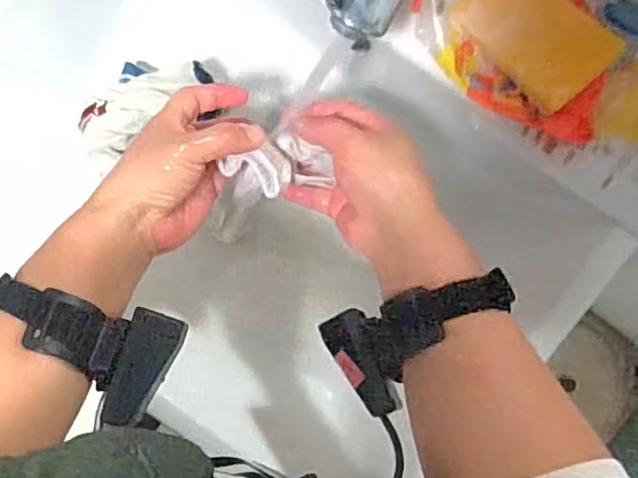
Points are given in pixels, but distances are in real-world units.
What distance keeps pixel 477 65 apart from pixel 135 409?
35.0 centimetres

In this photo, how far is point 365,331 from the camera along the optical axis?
1.311ft

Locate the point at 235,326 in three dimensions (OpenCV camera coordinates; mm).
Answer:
(-80, 82, 566)

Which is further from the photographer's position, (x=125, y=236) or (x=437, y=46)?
(x=437, y=46)

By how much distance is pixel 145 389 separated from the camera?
34.3 centimetres

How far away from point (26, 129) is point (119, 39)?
0.115m

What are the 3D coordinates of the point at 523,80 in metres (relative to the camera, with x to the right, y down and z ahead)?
(0.136, -0.109, 0.497)

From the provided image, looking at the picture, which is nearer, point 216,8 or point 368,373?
point 368,373

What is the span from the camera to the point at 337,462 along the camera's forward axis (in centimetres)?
54.9

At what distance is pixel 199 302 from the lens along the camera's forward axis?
0.555 metres

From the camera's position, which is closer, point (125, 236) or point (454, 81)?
point (125, 236)

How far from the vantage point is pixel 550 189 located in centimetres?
50.9

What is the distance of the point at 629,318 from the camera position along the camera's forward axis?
47.59 inches

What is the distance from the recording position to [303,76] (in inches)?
23.07

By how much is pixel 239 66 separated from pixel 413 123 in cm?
16.3

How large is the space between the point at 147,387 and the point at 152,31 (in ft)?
1.139

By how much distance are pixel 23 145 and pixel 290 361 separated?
0.314m

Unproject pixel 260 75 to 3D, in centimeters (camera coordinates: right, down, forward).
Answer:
(-5.9, -14.7, 58.6)

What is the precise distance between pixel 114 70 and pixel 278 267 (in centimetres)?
23.3

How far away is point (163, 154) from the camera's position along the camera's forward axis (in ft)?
1.232

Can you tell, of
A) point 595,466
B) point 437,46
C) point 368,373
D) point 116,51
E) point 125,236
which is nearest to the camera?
point 595,466

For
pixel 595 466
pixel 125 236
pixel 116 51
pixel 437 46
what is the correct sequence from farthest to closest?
pixel 116 51 > pixel 437 46 > pixel 125 236 > pixel 595 466

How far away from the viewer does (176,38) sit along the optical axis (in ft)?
1.851
